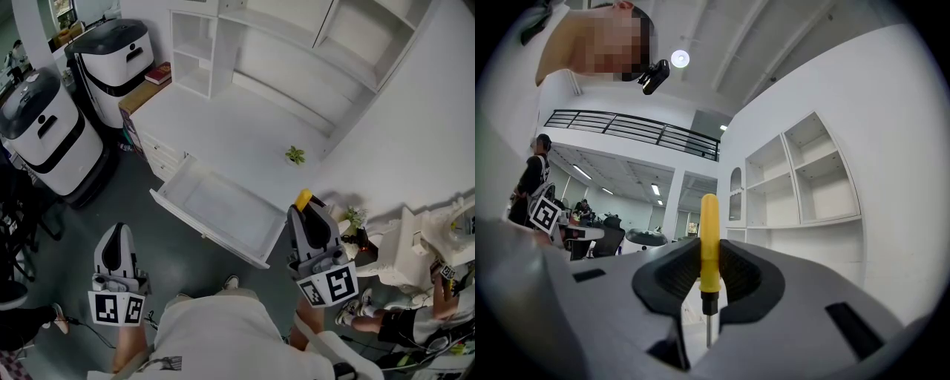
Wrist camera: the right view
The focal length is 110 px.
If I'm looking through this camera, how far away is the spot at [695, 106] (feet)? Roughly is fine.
11 feet.
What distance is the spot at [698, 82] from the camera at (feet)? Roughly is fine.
12 feet.
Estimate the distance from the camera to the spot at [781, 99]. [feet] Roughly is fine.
3 feet.
